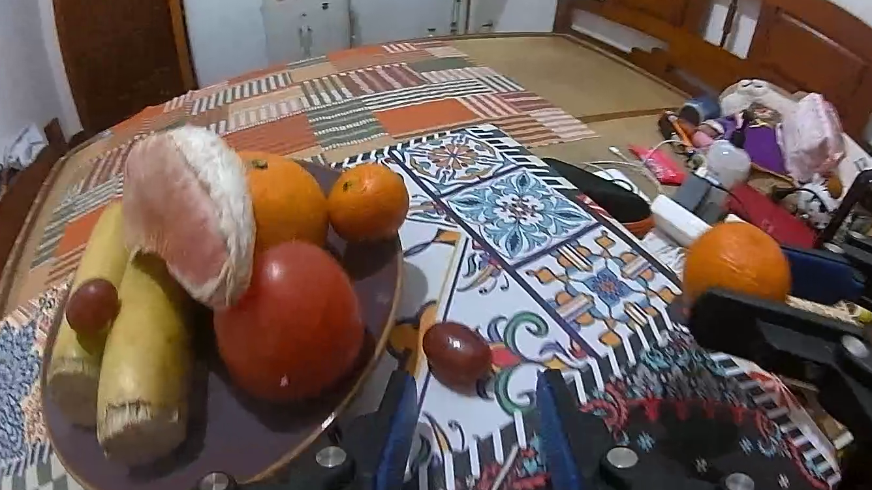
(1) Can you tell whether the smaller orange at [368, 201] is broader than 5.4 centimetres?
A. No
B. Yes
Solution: A
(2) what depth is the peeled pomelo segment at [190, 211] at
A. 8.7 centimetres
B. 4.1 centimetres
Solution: A
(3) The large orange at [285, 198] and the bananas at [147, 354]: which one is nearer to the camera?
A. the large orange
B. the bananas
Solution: B
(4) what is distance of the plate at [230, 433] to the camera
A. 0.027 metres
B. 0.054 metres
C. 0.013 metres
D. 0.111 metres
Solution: D
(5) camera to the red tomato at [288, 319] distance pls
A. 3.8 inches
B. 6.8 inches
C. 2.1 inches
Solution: A
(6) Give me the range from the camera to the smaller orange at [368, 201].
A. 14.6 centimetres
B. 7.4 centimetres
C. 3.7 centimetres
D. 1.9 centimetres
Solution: A
